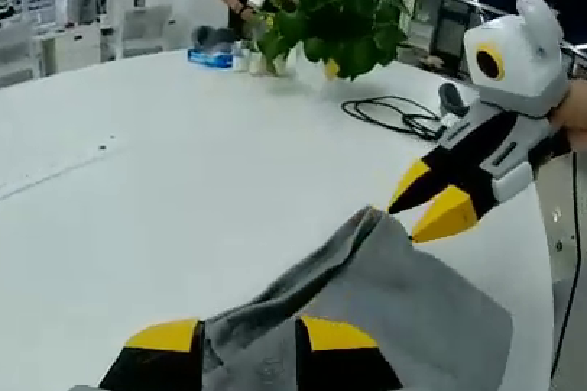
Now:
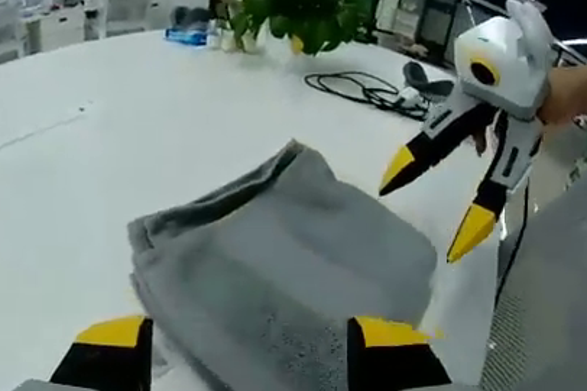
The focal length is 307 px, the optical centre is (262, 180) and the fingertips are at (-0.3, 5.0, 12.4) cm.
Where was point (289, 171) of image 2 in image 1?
[367, 246]
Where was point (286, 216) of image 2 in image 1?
[363, 302]
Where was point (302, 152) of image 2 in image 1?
[380, 221]
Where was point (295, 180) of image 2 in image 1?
[373, 257]
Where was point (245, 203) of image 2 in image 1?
[318, 292]
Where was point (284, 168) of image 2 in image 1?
[361, 243]
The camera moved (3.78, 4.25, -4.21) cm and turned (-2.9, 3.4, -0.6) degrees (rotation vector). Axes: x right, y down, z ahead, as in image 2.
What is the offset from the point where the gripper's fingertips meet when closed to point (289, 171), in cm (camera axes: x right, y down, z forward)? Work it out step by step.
Match in image 1: (367, 246)
Lens distortion: small
Corrected for the turn = (367, 246) rotated by (2.9, -3.4, 0.6) degrees = (346, 230)
Disparity in y = 230 - 171 = 59 px
Pixels from centre = 230 - 180 = 50 px
Depth = (focal length · move down - pixels from centre · move ahead) / disparity = (307 · 4.25 - 50 · (-4.21)) / 59 = (1304.75 - (-210.5)) / 59 = 1515.25 / 59 = 25.7 cm
Right of the camera = (x - centre x) · depth / focal length = (289 - 262) · 25.7 / 307 = 2.3 cm
Down from the camera = (y - centre y) · depth / focal length = (171 - 180) · 25.7 / 307 = -0.8 cm
From the fingertips = (right, down, depth) - fingertips = (2.3, -0.8, 25.7) - (-0.3, 5.0, 12.4) = (2.6, -5.8, 13.3) cm
Is that point where the fingertips would close? no
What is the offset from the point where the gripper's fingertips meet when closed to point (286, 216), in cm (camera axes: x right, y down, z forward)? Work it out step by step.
Match in image 1: (363, 302)
Lens distortion: too large to triangulate
Depth by eye ≈ 23.5 cm
Right of the camera = (x - centre x) · depth / focal length = (286 - 262) · 23.5 / 307 = 1.8 cm
Down from the camera = (y - centre y) · depth / focal length = (216 - 180) · 23.5 / 307 = 2.8 cm
From the fingertips = (right, down, depth) - fingertips = (1.8, 2.8, 23.5) - (-0.3, 5.0, 12.4) = (2.1, -2.2, 11.1) cm
Is that point where the fingertips would close? no
